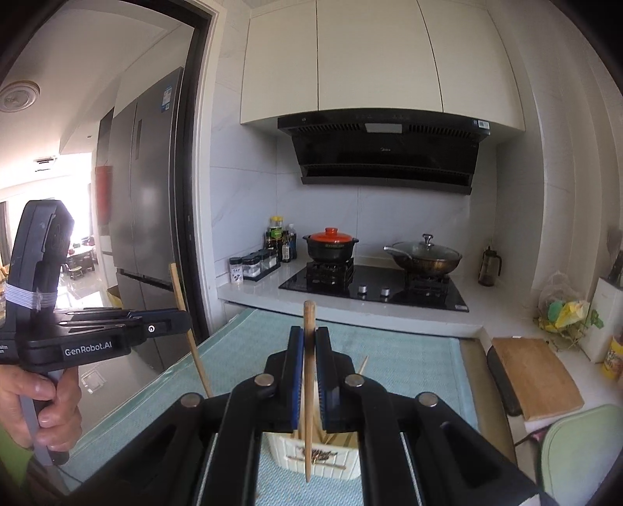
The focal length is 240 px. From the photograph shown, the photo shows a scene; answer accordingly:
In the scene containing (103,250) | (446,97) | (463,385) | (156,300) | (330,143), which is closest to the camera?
(463,385)

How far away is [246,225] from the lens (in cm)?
113.4

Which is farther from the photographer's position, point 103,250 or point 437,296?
point 103,250

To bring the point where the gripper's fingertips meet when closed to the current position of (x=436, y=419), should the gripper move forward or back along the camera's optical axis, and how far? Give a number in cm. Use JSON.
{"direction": "back", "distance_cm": 7.5}

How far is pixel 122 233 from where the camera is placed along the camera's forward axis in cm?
112.6

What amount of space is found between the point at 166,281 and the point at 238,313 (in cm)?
41.5

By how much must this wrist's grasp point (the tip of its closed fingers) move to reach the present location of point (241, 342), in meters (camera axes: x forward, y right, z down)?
(0.569, -0.207, 0.189)

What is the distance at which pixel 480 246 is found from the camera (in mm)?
1039

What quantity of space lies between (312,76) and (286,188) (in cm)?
68.7

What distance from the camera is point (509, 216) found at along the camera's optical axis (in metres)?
0.799

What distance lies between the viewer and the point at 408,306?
0.798 metres

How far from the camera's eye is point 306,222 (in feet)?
4.464

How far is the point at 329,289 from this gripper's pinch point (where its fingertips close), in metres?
0.830

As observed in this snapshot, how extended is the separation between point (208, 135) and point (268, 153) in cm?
49.4

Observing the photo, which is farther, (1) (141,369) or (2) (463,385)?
(1) (141,369)

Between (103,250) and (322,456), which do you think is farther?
(103,250)

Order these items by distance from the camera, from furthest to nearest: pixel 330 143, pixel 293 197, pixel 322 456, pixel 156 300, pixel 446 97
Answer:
pixel 293 197 → pixel 156 300 → pixel 330 143 → pixel 446 97 → pixel 322 456

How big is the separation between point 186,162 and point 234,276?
0.516 meters

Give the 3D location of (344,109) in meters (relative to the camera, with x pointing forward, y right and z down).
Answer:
(0.783, 0.144, -0.628)

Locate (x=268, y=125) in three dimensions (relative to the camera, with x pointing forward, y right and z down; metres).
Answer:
(1.003, -0.193, -0.698)

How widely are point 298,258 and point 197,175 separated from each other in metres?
0.761

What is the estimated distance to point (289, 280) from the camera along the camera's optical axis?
104.0 cm

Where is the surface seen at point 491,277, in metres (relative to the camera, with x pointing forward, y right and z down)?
(0.936, 0.919, 0.039)

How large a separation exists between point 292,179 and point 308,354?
1.329m

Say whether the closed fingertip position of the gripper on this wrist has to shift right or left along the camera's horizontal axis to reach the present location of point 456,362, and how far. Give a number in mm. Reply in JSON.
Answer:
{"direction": "right", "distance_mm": 428}

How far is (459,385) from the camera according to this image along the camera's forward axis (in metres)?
0.469

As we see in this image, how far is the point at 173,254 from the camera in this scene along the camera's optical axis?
0.941m
